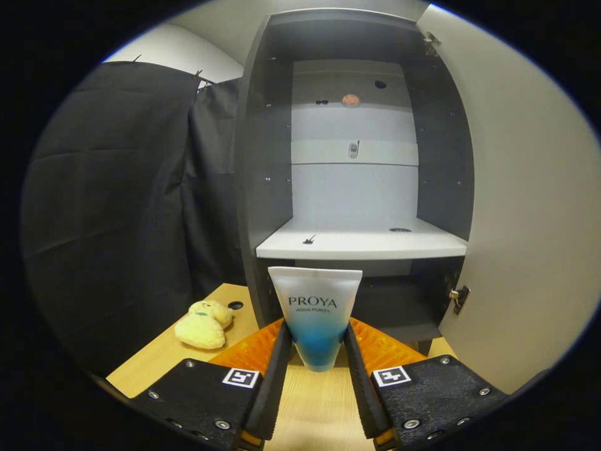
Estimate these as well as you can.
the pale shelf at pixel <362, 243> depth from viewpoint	29.1 cm
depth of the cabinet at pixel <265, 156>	32.3 cm
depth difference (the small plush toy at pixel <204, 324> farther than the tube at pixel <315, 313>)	28.2 cm
